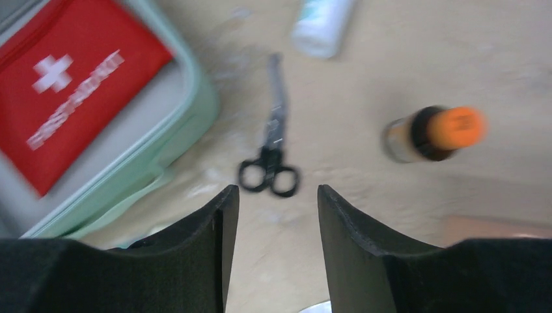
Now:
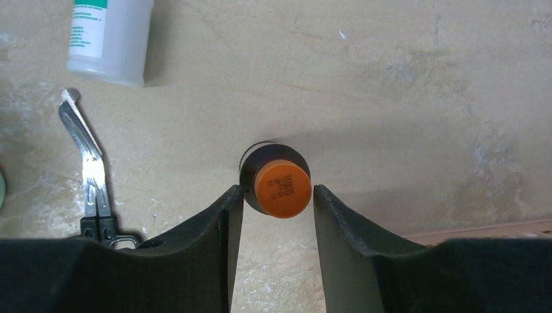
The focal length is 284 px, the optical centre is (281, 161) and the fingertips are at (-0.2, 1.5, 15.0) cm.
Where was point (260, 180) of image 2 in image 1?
[443, 118]
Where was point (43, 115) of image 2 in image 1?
[252, 69]
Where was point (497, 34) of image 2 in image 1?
out of view
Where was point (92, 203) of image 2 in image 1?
[267, 138]
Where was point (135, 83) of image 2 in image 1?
[330, 53]
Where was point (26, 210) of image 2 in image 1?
[221, 134]
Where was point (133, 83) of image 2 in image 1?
[330, 51]
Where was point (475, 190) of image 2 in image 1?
out of view
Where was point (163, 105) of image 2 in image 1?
[337, 76]
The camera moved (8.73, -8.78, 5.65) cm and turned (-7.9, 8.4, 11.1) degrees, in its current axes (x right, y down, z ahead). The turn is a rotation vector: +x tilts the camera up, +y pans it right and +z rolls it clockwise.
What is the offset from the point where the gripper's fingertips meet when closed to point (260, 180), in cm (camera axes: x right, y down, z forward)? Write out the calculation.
In image 1: (443, 118)
Lens distortion: small
Corrected for the turn = (443, 118) rotated by (7.9, -8.4, -11.1) degrees = (382, 55)
Parallax in y = 55 - 180 = -125 px
Pixels from centre = 55 - 161 = -106 px
Depth = (focal length × move down - pixels from centre × move ahead) / parallax = (284 × (-8.78) - (-106) × 5.65) / (-125) = (-2493.52 - (-598.9)) / (-125) = -1894.62 / (-125) = 15.2 cm
Right of the camera = (x - centre x) × depth / focal length = (260 - 281) × 15.2 / 284 = -1.1 cm
Down from the camera = (y - centre y) × depth / focal length = (180 - 161) × 15.2 / 284 = 1.0 cm
Offset = (right, down, depth) - fingertips = (-1.1, 1.0, 15.2) - (-0.2, 1.5, 15.0) = (-0.9, -0.5, 0.2) cm
Between the fingers? yes
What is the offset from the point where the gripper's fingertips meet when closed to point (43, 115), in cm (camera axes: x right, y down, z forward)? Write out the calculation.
In image 1: (252, 69)
Lens distortion: small
Corrected for the turn = (252, 69) rotated by (7.9, -8.4, -11.1) degrees = (183, 32)
Parallax in x = 183 - 43 = 140 px
Pixels from centre = 183 - 281 = -98 px
Depth = (focal length × move right - pixels from centre × move ahead) / parallax = (284 × 8.73 - (-98) × 5.65) / 140 = (2479.32 - (-553.7)) / 140 = 3033.02 / 140 = 21.7 cm
Right of the camera ≈ -18.5 cm
Down from the camera ≈ -3.5 cm
Offset = (right, down, depth) - fingertips = (-18.5, -3.5, 21.7) - (-0.2, 1.5, 15.0) = (-18.3, -5.0, 6.7) cm
Between the fingers? no
